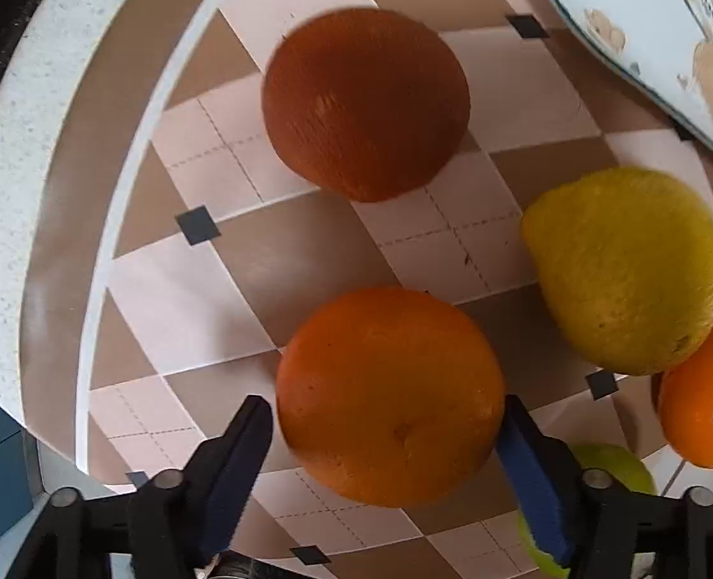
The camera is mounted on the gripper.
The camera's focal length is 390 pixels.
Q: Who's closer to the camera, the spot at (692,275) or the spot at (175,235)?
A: spot at (692,275)
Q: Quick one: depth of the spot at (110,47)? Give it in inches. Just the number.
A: 4.4
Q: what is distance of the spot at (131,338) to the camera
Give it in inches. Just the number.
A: 4.9
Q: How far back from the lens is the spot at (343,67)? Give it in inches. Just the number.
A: 2.6
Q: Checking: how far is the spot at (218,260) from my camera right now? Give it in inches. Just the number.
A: 4.8
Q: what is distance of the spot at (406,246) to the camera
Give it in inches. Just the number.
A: 4.7
